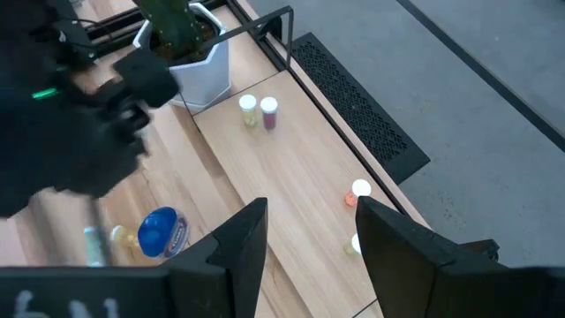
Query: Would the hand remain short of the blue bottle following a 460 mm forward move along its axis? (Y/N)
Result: N
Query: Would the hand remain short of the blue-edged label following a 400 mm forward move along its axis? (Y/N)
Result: N
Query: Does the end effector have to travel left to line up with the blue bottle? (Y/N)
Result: Y
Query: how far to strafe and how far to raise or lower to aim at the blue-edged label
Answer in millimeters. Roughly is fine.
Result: 169 left, then 203 down
